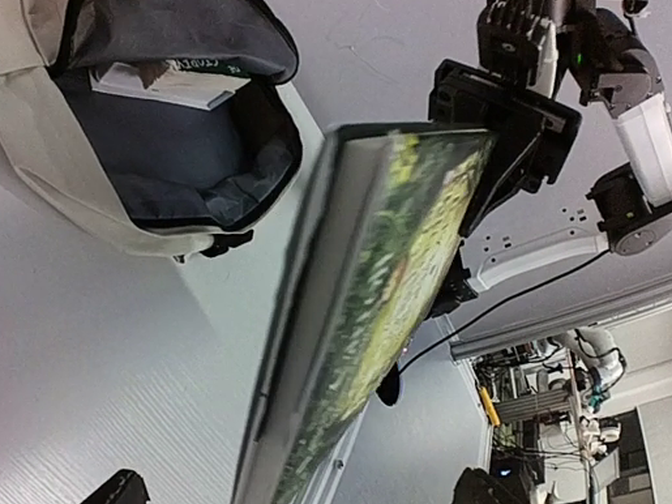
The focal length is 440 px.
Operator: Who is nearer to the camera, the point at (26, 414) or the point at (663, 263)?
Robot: The point at (26, 414).
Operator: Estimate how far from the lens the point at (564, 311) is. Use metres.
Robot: Around 0.790 m.
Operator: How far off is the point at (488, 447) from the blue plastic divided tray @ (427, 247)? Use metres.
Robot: Not in frame.
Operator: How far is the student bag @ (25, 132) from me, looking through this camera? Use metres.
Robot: Around 0.245 m.
